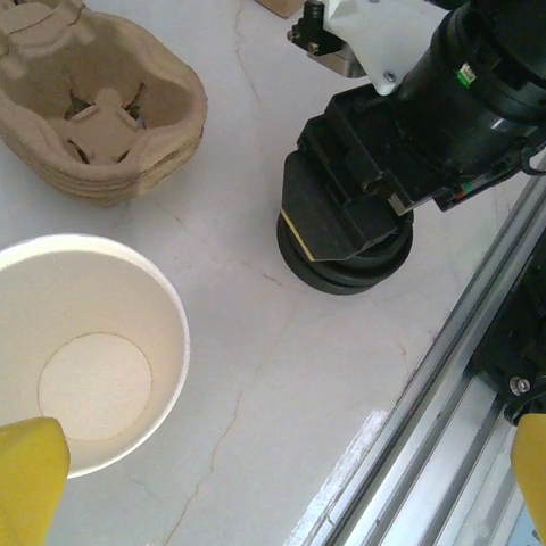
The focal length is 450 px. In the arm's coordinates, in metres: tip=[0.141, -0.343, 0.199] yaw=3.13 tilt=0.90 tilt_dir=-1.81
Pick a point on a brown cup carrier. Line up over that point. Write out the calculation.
Brown cup carrier: pixel (90, 99)
Where the gripper would land: (200, 461)
Offset right in the image ~ -0.088 m
Offset up in the image ~ 0.214 m
Image right, in the arm's axes = (cos(yaw), sin(yaw)) = (cos(3.13), sin(3.13)) = (-1.000, 0.012)
Image up, in the arm's axes = (-sin(yaw), cos(yaw)) = (-0.012, -1.000)
Move = offset right * image right + offset up * image up = -0.088 * (-1.000, 0.012) + 0.214 * (-0.012, -1.000) = (0.085, -0.215) m
New position = tip + move = (0.141, -0.343) + (0.085, -0.215) = (0.226, -0.558) m
Length of the move = sqrt(0.085**2 + (-0.215)**2) = 0.231 m
Already lined up (within 0.02 m)? 0.231 >= 0.02, so no
